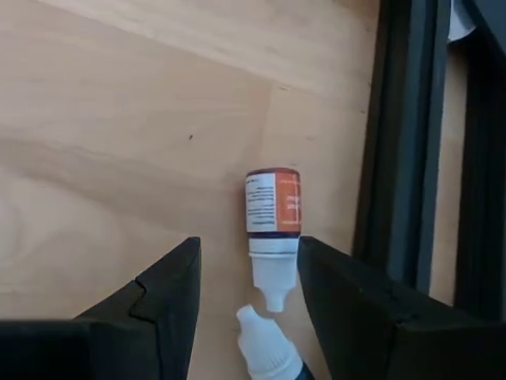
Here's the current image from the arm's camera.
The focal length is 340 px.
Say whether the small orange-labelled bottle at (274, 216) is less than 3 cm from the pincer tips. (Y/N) Y
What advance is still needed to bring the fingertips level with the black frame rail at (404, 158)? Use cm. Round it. 3 cm
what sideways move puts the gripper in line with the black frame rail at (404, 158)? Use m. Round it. 0.06 m to the right
